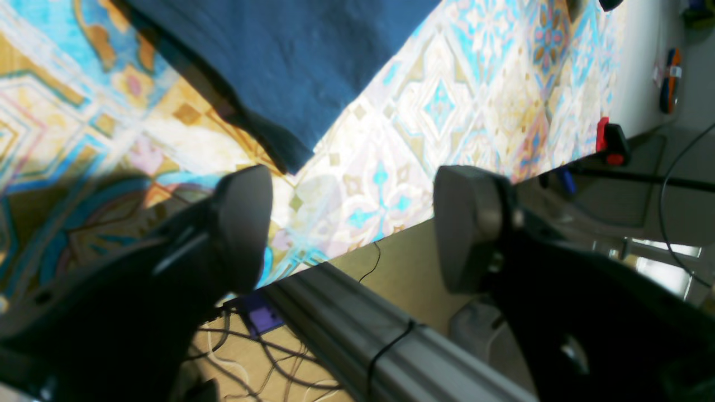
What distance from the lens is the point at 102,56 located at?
4.11 inches

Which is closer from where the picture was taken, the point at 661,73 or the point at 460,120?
the point at 460,120

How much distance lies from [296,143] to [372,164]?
0.06m

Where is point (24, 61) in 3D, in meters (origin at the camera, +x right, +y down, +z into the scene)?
(-0.106, -0.044, 0.092)

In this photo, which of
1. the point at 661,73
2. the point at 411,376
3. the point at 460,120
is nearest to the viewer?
the point at 411,376

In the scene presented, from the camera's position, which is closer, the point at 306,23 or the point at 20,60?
the point at 20,60

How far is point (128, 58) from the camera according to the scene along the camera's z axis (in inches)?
4.29

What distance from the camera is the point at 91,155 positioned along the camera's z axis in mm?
108

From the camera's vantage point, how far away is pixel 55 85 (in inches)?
3.87

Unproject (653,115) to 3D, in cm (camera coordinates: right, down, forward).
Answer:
(76.1, -22.9, 78.2)

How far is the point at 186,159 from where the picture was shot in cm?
12.9

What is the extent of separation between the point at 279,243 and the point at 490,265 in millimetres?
117

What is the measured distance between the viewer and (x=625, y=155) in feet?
1.79

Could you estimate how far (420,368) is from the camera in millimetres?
216

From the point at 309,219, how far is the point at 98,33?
117 mm

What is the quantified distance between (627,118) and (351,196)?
734 mm

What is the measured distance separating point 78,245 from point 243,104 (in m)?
0.08

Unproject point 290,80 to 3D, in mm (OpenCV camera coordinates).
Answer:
(-35, -60, 149)

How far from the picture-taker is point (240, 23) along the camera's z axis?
0.13m

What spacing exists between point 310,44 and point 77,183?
115 millimetres

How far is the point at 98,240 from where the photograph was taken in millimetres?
115

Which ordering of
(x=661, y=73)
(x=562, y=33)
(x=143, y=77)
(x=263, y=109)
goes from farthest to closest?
(x=661, y=73) → (x=562, y=33) → (x=263, y=109) → (x=143, y=77)

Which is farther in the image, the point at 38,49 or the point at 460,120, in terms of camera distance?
the point at 460,120
